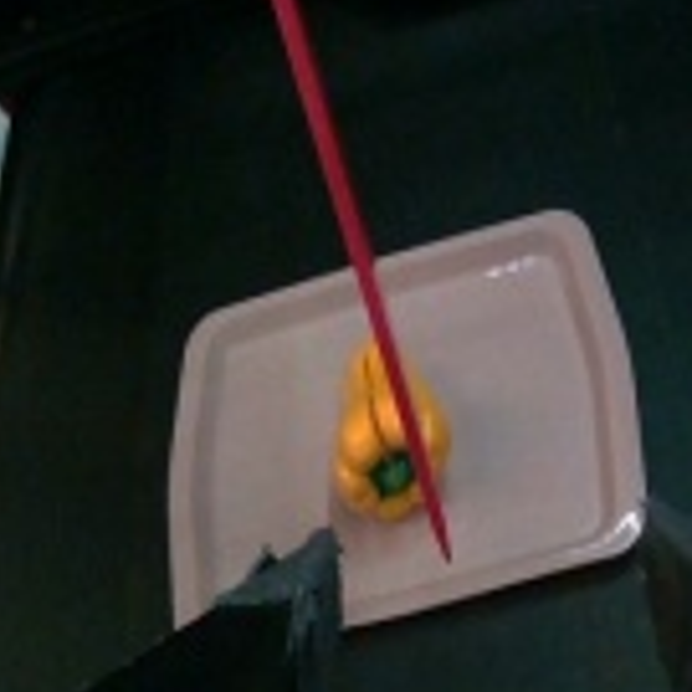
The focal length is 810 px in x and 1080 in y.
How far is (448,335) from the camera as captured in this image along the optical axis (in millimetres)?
416

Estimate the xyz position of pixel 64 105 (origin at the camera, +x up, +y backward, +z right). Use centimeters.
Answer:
(12.3, -60.3, -19.3)

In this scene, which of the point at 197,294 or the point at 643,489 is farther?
the point at 197,294

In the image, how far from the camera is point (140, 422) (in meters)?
0.449

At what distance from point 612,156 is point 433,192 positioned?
10.2cm

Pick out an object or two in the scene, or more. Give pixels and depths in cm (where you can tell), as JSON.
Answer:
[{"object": "knife", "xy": [330, 166]}, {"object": "pink board", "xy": [540, 346], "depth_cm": 39.7}]

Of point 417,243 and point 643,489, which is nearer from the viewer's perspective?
point 643,489

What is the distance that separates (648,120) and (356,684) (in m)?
0.284

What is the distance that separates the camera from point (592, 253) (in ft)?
1.325

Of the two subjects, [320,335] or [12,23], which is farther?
[12,23]

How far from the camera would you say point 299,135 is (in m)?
0.520

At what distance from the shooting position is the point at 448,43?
52.3 cm

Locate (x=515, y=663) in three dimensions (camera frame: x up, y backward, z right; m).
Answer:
(-0.101, -0.328, 0.071)

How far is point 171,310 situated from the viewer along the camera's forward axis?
1.579 ft

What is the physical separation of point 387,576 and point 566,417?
10.2cm

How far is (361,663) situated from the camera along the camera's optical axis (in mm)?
348

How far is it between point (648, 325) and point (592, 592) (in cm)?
11.0

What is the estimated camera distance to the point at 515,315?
0.409 meters
